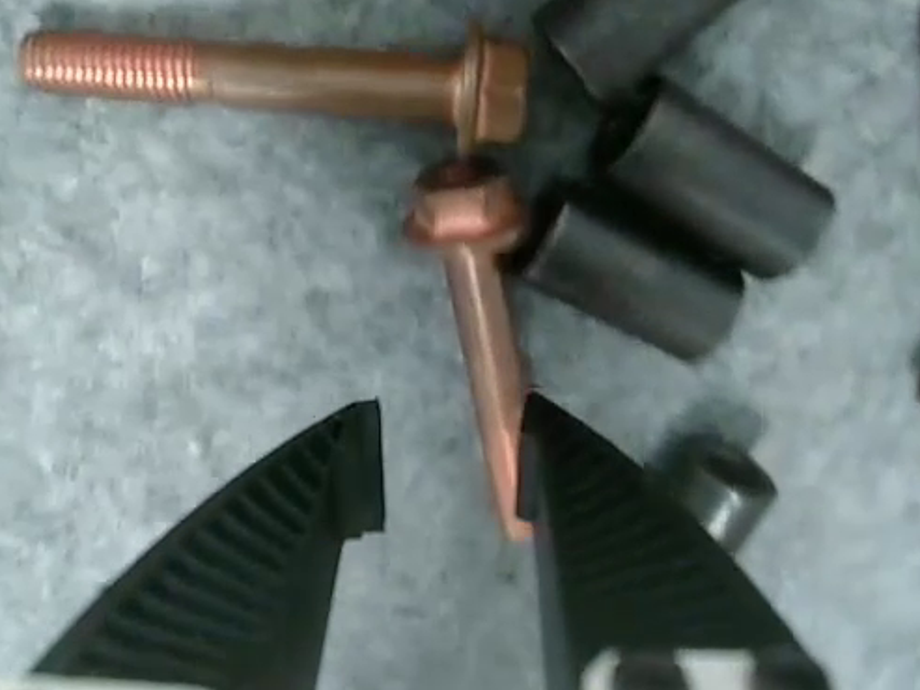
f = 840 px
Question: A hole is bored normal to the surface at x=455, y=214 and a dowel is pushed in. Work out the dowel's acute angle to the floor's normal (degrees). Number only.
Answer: 6

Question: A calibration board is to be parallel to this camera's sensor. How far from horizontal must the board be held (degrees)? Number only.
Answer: 28

